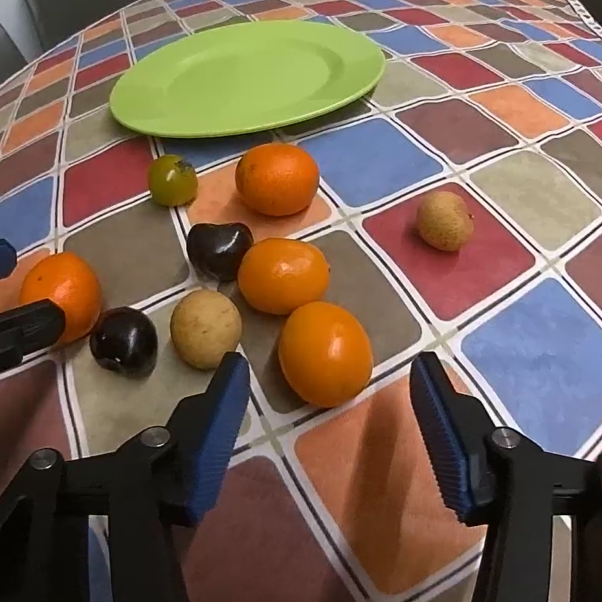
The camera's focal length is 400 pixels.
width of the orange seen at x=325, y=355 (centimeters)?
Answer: 3.1
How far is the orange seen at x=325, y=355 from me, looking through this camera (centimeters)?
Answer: 12.6
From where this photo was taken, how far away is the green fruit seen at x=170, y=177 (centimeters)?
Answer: 19.2
